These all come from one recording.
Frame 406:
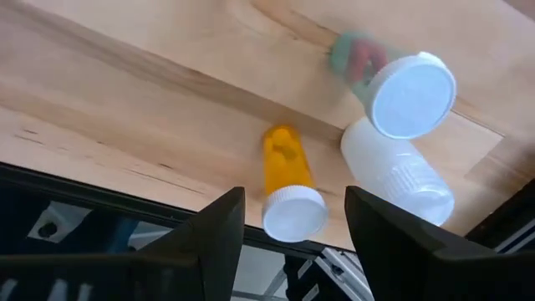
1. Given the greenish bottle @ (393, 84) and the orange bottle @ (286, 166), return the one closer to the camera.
Should be the greenish bottle.
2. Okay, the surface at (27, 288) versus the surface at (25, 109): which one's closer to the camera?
The surface at (27, 288) is closer to the camera.
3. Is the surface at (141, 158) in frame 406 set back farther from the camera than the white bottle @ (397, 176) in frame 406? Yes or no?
yes
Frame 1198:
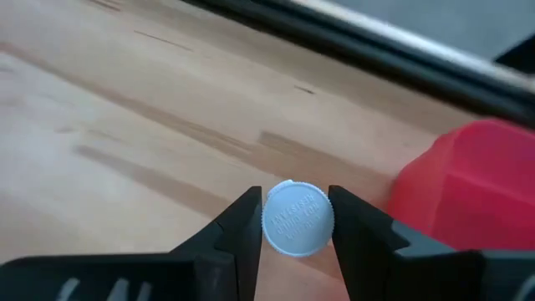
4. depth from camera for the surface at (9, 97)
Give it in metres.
It's about 0.199m away.
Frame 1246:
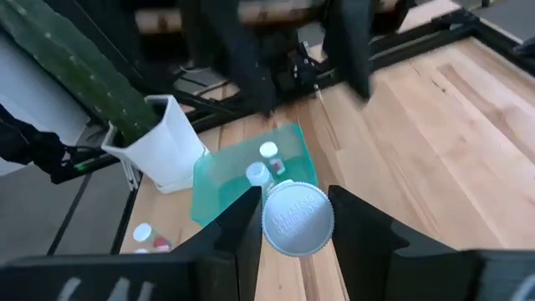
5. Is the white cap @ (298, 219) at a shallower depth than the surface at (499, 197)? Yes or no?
yes
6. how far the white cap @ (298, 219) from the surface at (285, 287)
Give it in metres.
That's roughly 0.277m.
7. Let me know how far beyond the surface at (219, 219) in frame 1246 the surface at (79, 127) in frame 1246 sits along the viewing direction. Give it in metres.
2.634m, approximately.
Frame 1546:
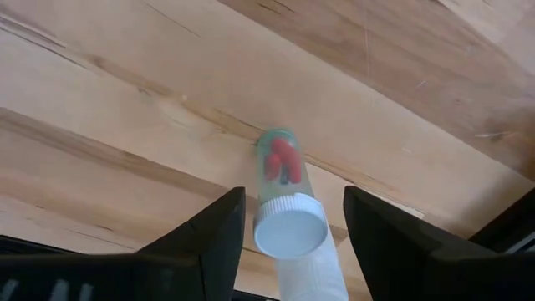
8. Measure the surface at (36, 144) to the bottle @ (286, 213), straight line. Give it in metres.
The distance is about 0.137m.
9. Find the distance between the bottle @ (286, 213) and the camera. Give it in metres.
I'd say 0.093m.
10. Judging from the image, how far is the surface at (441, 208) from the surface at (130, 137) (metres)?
Best guess: 0.204m.
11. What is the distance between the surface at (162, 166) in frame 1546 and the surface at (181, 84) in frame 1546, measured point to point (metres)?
The distance is about 0.051m.
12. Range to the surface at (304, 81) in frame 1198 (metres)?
It's roughly 0.198m from the lens.
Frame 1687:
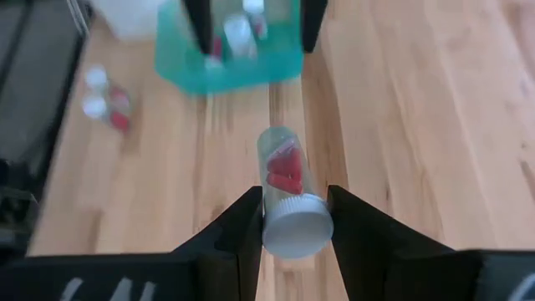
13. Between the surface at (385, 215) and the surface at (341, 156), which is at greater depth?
The surface at (341, 156) is farther.
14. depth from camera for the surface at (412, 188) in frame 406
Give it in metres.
0.112m, roughly.
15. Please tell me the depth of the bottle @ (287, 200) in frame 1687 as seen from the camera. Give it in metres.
0.093m from the camera.
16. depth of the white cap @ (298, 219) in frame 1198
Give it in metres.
I'd estimate 0.095m.
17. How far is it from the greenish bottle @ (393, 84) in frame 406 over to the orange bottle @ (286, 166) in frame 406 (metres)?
Around 0.061m, point to point.
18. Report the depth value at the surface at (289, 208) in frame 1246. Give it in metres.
Looks like 0.098m.
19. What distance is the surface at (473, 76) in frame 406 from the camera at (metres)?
Maybe 0.149m.
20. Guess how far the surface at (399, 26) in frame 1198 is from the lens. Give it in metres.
Maybe 0.203m.
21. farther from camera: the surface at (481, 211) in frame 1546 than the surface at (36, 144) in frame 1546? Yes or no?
yes
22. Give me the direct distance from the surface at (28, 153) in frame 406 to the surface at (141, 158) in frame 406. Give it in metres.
About 0.062m.
